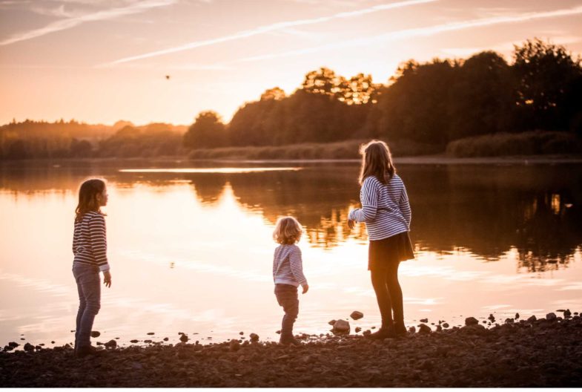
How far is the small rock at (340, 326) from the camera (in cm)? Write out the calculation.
Endpoints: (332, 326), (350, 326)
Real size ≈ 17.8 cm
Size in pixels = 350 − 332 = 18 px
Focal length ≈ 670 px
Distance = focal length × real size / size in pixels = 670 × 17.8 / 18 = 662.6 cm
